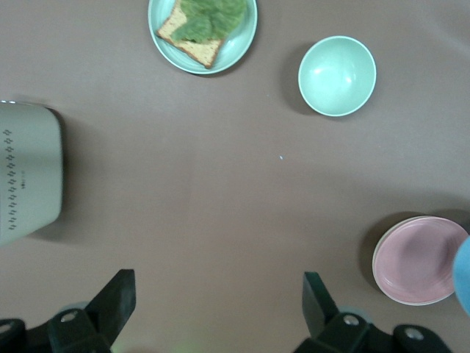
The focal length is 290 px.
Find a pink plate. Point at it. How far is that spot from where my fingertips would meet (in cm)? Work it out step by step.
Where the fingertips would meet: at (219, 287), depth ≈ 16.4 cm
Pink plate: at (418, 259), depth ≈ 58.9 cm
Ahead = object depth − fingertip depth = 58.9 − 16.4 = 42.5 cm
Right of the fingertips ≈ 38.8 cm
Down from the fingertips ≈ 10.4 cm
Straight-line distance = √(ahead² + right² + down²) = √(42.5² + 38.8² + 10.4²) = 58.5 cm
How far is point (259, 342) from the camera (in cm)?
66.2
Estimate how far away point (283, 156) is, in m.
0.581
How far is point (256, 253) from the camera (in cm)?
62.2
